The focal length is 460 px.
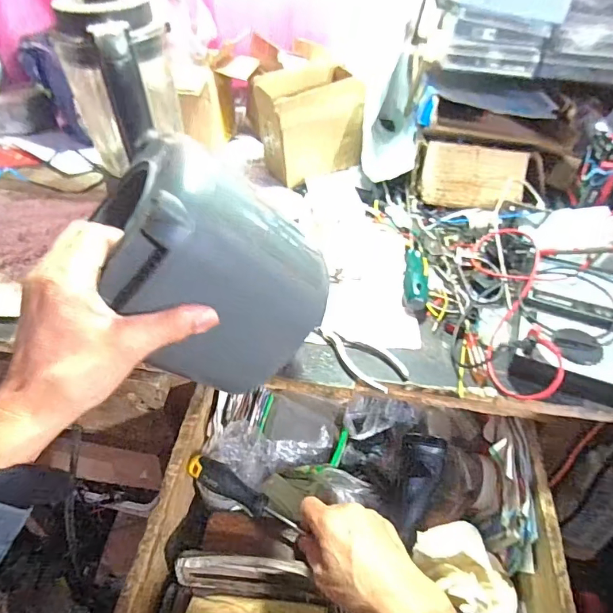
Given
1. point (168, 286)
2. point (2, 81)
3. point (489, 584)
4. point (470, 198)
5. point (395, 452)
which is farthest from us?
point (2, 81)

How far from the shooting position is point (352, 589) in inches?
15.08

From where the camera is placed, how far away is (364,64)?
33.96 inches

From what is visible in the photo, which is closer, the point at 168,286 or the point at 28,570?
the point at 168,286

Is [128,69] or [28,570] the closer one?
[128,69]

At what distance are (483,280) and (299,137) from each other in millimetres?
342

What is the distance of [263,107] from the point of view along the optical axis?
0.69m

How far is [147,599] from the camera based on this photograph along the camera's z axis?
0.43 m

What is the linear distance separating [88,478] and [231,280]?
789 mm

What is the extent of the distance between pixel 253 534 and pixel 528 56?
25.07 inches

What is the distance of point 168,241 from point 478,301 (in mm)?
374

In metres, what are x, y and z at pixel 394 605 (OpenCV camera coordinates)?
(0.070, 0.238, 0.364)

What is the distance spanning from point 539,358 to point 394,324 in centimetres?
15.0

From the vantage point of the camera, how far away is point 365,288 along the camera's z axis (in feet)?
1.85

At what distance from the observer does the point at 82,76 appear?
21.59 inches

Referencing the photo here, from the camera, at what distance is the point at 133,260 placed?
31.1 cm

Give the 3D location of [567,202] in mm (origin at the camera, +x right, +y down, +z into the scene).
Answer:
(378, -150, 662)

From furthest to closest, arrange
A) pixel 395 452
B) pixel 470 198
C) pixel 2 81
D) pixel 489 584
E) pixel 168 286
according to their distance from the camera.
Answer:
pixel 2 81
pixel 470 198
pixel 395 452
pixel 489 584
pixel 168 286

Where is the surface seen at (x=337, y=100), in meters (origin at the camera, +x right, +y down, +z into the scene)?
(0.046, -0.304, 0.674)

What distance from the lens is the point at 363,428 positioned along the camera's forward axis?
0.53 meters

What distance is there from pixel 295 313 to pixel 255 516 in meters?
0.26

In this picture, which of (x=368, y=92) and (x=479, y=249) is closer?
(x=479, y=249)

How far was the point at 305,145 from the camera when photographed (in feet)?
2.29
